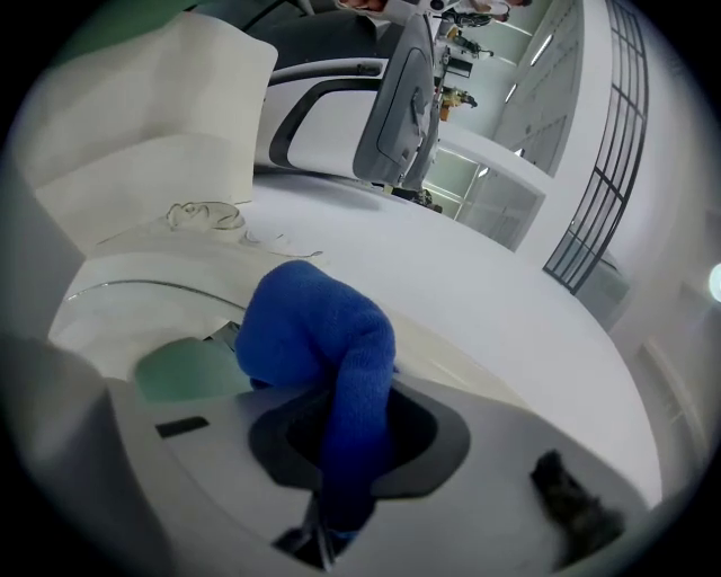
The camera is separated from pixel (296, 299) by 10.0 centimeters.
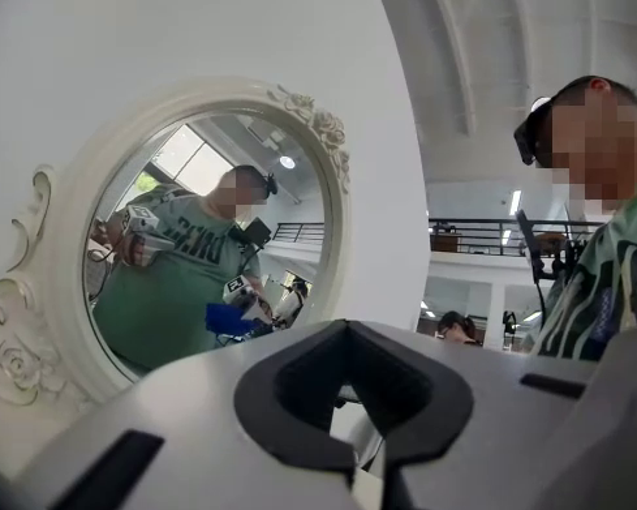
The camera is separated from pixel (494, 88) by 231.1 centimeters.
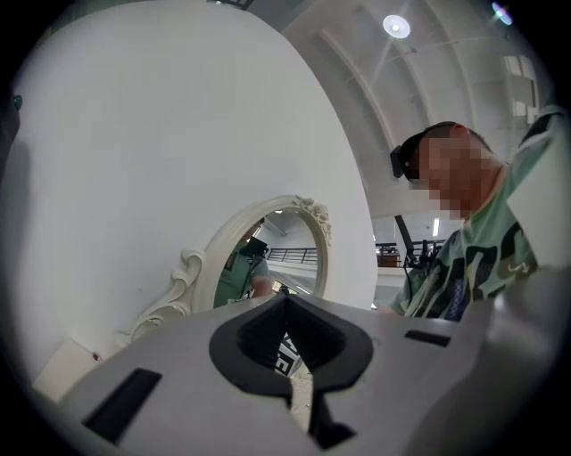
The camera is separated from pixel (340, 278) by 74.1 centimeters.
